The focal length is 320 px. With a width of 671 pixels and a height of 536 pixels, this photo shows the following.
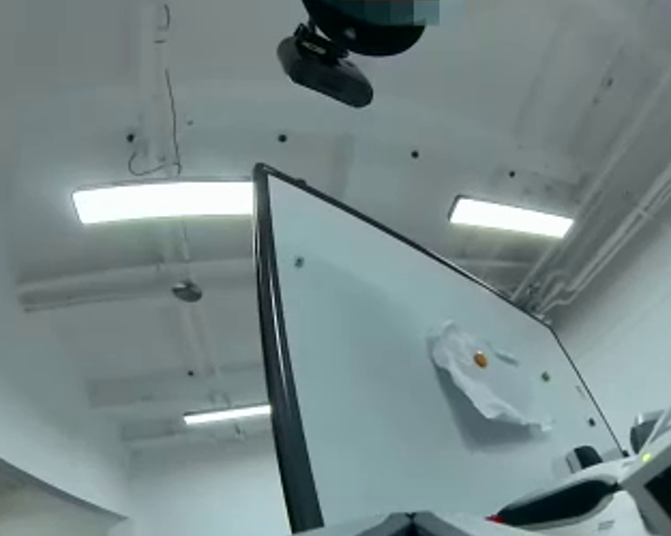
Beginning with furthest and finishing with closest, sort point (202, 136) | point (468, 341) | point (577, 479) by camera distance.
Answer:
point (202, 136) > point (468, 341) > point (577, 479)

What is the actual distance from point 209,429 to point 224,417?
1028mm

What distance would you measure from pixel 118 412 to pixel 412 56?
4879 mm

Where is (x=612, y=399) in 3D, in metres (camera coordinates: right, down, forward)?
(3.052, 1.339, 2.556)

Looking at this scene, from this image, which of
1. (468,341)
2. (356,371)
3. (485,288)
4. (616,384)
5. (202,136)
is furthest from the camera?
(616,384)

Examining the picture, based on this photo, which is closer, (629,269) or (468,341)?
(468,341)

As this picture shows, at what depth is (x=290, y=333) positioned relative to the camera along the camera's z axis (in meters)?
0.295

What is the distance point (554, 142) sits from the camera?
8.784 ft

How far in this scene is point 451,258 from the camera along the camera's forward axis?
11.002 ft

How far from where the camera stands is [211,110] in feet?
7.159

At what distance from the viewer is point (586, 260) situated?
293.4 centimetres

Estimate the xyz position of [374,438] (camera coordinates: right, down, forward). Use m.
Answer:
(0.030, 0.148, 0.253)

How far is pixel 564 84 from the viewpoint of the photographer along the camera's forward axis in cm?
231.3

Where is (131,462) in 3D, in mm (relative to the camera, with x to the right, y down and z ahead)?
(-2999, 2514, 3766)

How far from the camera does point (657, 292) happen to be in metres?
2.311

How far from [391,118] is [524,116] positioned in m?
1.196

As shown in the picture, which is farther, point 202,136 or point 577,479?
point 202,136

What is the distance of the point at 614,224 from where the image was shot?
277.9cm

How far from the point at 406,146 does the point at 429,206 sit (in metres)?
0.672

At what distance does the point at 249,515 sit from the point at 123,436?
2.085 m

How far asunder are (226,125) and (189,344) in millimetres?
2241

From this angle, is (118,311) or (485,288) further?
(118,311)

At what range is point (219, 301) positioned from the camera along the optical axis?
121.36 inches
